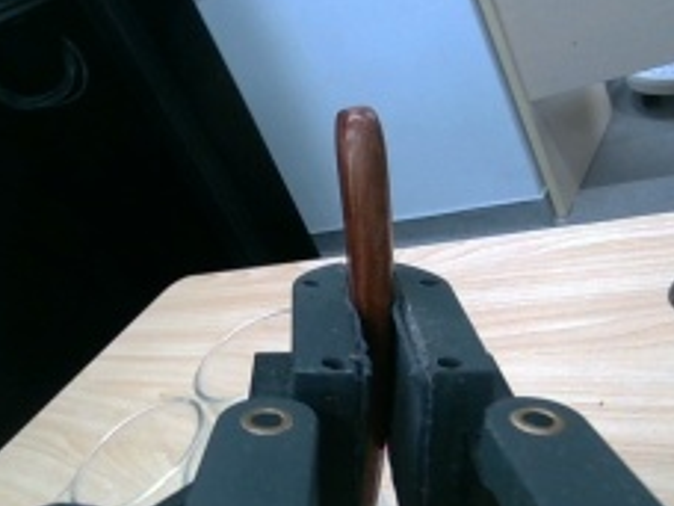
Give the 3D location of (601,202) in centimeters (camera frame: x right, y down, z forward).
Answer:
(64.8, -12.2, 160.6)

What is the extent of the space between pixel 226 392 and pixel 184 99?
1.406 m

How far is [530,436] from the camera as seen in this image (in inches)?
2.71

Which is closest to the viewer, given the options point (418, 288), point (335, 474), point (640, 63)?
point (335, 474)

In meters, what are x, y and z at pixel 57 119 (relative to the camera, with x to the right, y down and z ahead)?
(-0.674, -0.321, 1.532)

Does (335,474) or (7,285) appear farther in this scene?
(7,285)

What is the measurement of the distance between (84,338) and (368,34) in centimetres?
101.5

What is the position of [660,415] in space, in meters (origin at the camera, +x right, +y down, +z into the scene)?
(0.146, 0.073, 0.291)

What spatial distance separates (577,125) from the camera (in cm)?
177.0

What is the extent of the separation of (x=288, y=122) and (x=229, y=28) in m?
0.295

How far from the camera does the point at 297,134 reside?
181.9cm

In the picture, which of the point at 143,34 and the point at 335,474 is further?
the point at 143,34

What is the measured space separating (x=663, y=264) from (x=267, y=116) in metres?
1.550

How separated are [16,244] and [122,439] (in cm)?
126.7

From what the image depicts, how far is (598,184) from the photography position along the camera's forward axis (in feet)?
5.523

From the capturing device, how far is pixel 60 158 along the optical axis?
1529 millimetres

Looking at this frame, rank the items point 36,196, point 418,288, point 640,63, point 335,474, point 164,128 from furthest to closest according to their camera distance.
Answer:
point 164,128 > point 36,196 > point 640,63 > point 418,288 > point 335,474

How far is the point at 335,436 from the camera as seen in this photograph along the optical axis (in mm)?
80

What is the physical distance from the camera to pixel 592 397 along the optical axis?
318 mm

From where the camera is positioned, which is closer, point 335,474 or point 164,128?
point 335,474

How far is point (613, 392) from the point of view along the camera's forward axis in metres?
0.315

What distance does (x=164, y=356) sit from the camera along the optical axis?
0.575 m

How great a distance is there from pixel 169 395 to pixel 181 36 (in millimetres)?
1226
